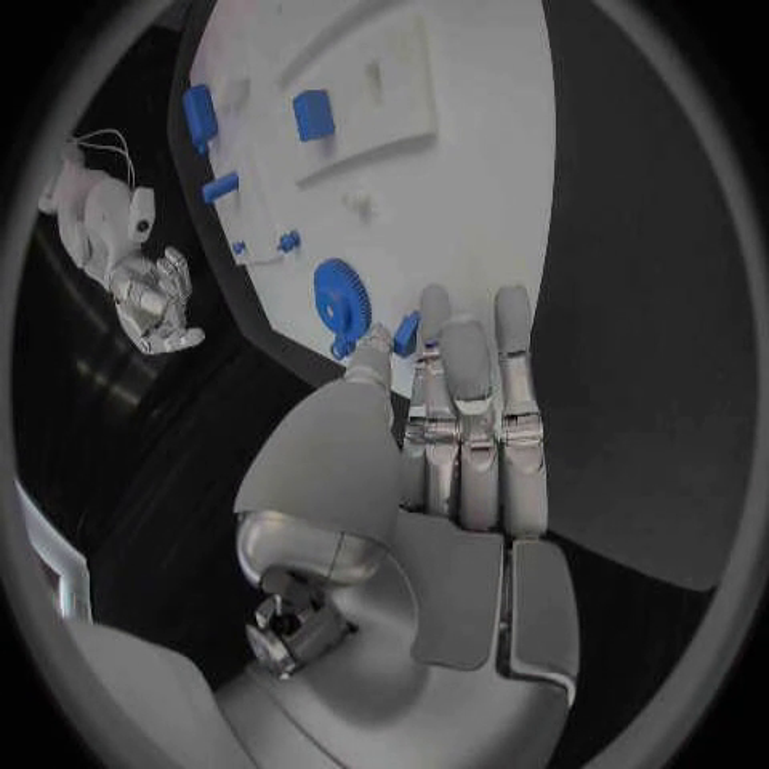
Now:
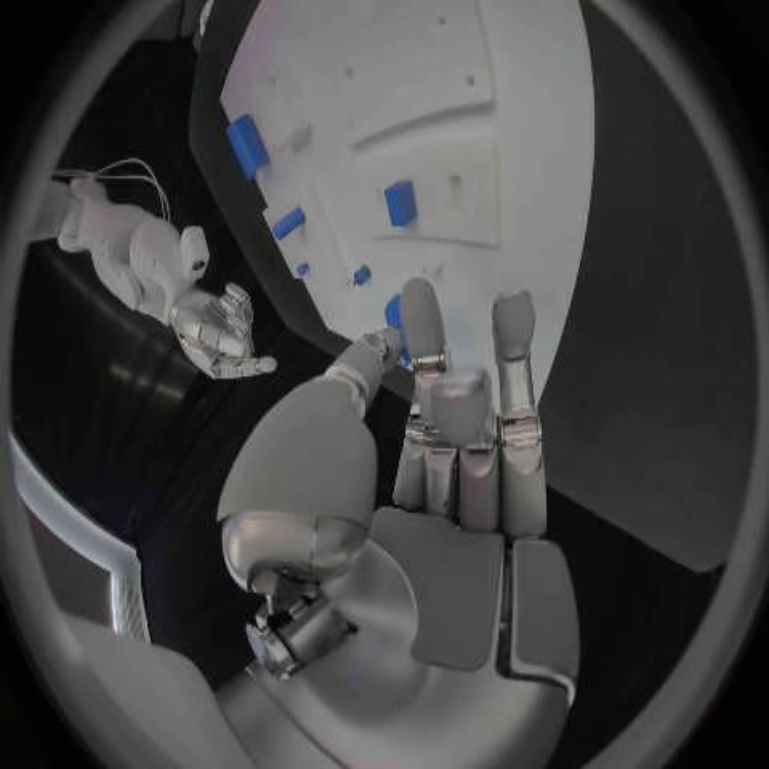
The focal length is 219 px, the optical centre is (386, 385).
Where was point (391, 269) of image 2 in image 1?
[317, 222]
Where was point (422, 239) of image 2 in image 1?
[344, 165]
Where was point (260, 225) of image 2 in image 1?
[213, 210]
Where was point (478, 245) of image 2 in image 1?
[408, 148]
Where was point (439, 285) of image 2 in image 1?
[368, 229]
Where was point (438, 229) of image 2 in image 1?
[359, 142]
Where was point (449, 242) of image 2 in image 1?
[374, 157]
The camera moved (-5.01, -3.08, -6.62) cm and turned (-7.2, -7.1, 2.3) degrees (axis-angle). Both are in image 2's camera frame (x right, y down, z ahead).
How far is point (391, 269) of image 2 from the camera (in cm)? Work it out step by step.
Same point in image 1: (317, 222)
Lens distortion: too large to triangulate
Estimated depth ≈ 22.0 cm
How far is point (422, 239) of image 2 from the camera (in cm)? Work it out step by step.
Same point in image 1: (344, 165)
Lens distortion: too large to triangulate
Estimated depth ≈ 17.0 cm
